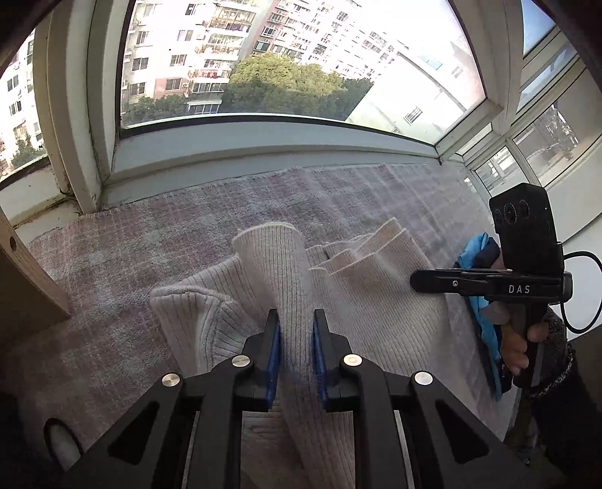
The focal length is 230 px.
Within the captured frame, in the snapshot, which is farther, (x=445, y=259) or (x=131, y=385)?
(x=445, y=259)

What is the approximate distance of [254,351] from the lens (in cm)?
8.4

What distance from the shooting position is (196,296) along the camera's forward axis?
12.2 cm

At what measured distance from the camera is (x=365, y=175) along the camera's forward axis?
31.3 centimetres

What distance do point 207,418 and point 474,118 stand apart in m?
0.85

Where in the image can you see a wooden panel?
(26, 286)

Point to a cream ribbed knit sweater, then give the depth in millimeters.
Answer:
(368, 286), 190 millimeters

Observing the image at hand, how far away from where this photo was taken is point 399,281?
18.9cm

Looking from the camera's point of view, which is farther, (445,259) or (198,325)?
(445,259)

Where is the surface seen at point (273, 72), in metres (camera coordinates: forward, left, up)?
(0.188, 0.025, 0.196)

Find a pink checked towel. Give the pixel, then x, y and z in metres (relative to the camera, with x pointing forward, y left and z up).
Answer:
[188,233], at (0.161, 0.082, 0.017)

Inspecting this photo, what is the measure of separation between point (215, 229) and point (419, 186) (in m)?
0.41

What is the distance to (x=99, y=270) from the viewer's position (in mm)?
118

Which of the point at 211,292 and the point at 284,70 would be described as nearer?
the point at 211,292

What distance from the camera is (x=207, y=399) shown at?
56 millimetres

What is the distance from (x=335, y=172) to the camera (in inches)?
10.99

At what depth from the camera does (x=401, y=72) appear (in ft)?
0.83

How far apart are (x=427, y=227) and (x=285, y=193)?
261mm

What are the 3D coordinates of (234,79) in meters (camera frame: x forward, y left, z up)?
(0.174, 0.062, 0.175)

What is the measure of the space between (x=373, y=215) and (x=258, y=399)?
10.13 inches
